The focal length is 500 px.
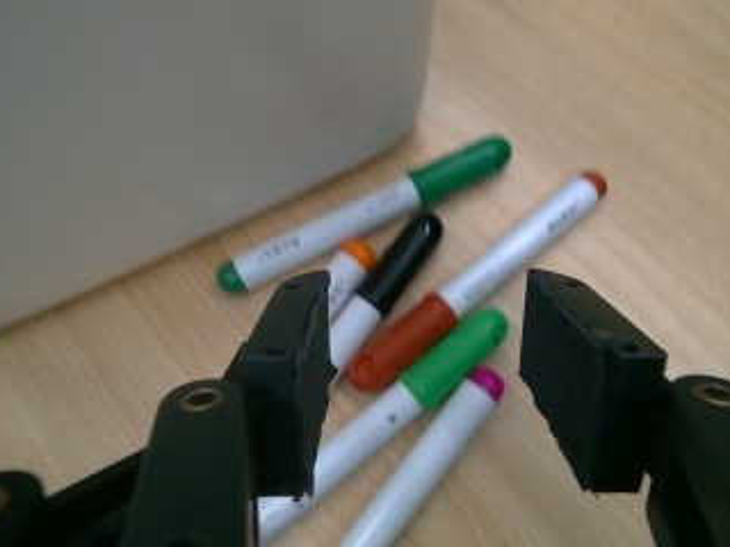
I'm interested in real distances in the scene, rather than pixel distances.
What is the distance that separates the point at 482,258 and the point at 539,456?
7.8 centimetres

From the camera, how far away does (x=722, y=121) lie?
0.222 meters

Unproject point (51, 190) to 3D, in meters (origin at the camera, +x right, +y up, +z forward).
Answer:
(-0.087, 0.023, 0.140)

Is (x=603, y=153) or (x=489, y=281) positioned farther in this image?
(x=603, y=153)

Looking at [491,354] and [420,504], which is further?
[491,354]

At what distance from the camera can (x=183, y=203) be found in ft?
0.579

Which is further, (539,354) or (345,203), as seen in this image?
(345,203)

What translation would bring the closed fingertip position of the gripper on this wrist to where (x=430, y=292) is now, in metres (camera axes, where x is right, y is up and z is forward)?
(0.012, -0.001, 0.080)

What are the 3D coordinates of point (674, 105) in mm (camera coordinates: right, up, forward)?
(145, 79, 226)

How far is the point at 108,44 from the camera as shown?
0.108m

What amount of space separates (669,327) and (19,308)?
0.252 meters

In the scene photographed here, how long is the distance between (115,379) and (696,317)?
0.236m

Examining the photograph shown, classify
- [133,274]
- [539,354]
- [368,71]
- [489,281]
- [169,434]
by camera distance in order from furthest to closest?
[133,274] > [489,281] > [368,71] > [539,354] > [169,434]

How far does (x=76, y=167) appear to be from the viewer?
5.40 inches

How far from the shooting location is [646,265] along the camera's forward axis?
0.203m

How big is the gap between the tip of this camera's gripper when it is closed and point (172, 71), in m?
0.083

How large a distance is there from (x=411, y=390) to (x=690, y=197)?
15.1 centimetres

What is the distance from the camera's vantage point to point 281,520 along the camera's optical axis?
17.2cm

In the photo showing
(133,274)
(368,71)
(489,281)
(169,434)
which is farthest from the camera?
(133,274)

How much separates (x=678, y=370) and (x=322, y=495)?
0.476ft

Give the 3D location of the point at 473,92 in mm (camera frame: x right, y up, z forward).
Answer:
(52, 86, 233)

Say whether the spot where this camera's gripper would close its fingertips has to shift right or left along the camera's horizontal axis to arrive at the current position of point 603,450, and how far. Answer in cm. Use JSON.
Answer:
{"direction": "right", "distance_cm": 2.3}

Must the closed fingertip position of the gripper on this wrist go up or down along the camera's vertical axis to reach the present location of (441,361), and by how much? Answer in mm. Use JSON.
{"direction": "down", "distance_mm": 26}

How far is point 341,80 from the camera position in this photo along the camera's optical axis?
0.159 meters

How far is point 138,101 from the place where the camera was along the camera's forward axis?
4.99 inches

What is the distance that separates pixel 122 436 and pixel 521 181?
0.195 m

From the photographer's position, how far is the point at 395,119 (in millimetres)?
200
